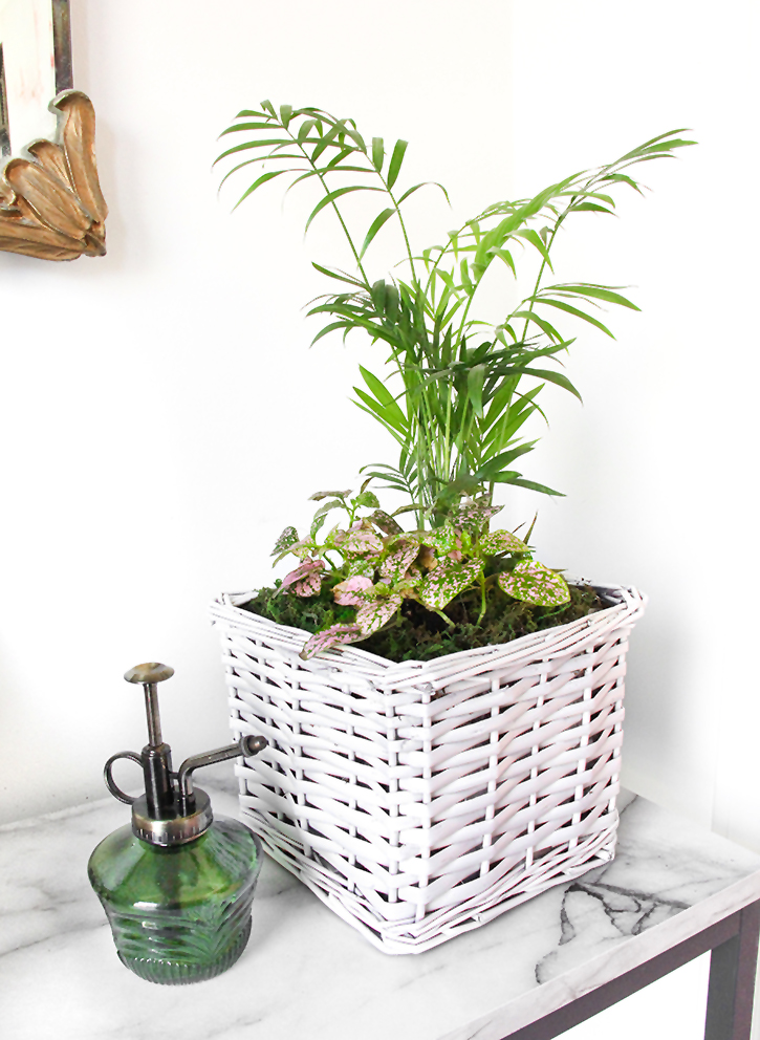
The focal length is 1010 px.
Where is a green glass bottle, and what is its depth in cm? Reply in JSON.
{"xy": [176, 864], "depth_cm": 48.9}
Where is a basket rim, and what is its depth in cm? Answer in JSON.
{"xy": [443, 664], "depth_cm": 47.2}
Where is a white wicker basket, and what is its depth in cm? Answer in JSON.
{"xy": [432, 768], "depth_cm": 48.5}
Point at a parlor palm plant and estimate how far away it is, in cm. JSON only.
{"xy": [431, 382], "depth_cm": 55.0}
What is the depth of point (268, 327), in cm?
70.0
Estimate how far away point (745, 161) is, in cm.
58.4
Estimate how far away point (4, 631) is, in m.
0.633
